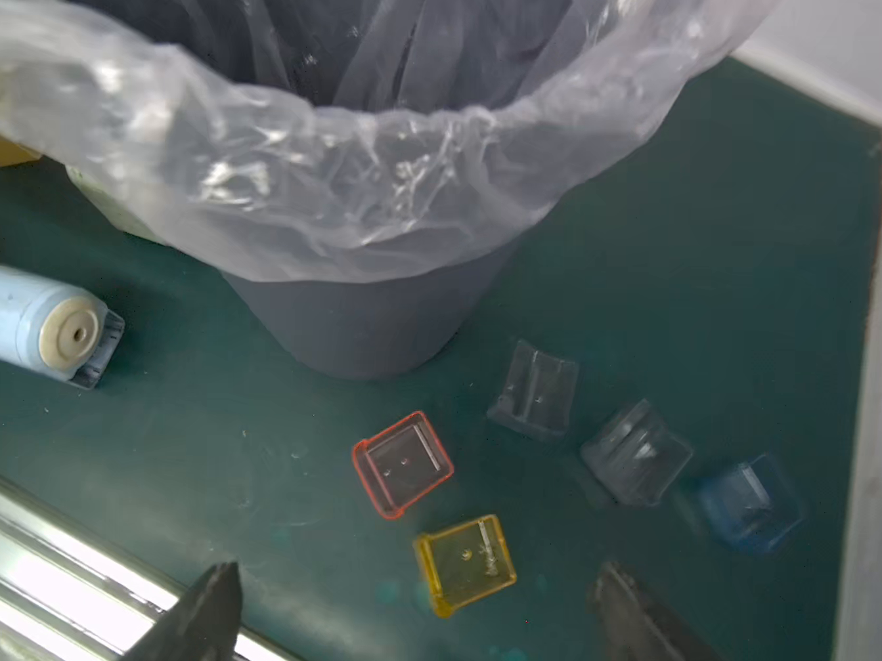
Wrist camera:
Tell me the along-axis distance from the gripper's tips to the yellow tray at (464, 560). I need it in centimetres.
16.6 cm along the approach axis.

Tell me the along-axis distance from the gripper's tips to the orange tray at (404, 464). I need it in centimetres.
21.2 cm along the approach axis.

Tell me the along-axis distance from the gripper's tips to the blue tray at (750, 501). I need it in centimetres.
21.5 cm along the approach axis.

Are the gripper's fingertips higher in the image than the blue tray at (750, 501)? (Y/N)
N.

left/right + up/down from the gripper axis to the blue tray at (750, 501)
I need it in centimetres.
Move 28.1 cm right and 19.5 cm down.

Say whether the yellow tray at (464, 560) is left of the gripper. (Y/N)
N

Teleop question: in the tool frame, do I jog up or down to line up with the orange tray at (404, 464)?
Go down.

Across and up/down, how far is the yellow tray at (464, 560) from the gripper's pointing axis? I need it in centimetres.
Go 3.7 cm right and 20.2 cm down.

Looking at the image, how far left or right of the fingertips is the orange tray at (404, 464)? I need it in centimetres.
0.9 cm left.

